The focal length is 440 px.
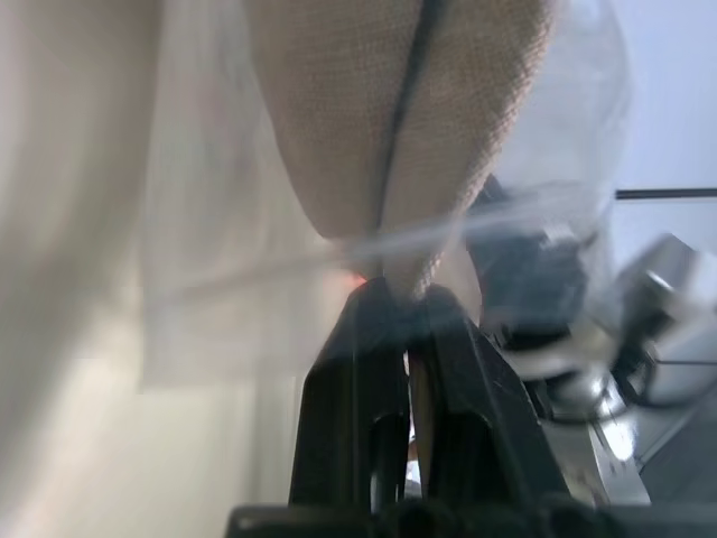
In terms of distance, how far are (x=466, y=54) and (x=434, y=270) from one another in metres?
0.034

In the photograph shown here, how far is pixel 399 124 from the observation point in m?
0.068

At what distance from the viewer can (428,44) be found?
6.1cm

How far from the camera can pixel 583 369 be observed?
246mm

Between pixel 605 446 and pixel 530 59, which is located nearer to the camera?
pixel 530 59

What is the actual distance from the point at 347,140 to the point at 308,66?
0.043ft

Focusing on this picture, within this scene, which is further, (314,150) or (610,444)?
(610,444)

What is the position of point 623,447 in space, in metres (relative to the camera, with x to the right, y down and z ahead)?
(0.157, 0.105, 0.259)

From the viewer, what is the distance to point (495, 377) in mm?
66

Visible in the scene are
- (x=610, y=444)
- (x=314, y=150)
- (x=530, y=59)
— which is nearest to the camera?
(x=530, y=59)

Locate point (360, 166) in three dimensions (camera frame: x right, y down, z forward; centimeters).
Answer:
(0.0, -1.8, 7.7)

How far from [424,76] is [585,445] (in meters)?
0.269

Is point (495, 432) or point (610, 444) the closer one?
point (495, 432)

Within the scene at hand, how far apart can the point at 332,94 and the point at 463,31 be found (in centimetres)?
2.3

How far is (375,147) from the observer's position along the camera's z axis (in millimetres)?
73

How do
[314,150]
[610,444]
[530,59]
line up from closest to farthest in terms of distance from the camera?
[530,59] → [314,150] → [610,444]

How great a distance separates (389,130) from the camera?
70 mm

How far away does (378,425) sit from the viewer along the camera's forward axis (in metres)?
0.060

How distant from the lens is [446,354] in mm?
67

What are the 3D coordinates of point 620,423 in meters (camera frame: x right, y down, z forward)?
(0.152, 0.089, 0.254)

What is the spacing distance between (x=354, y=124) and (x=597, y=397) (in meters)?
0.244

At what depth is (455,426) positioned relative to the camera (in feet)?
0.202
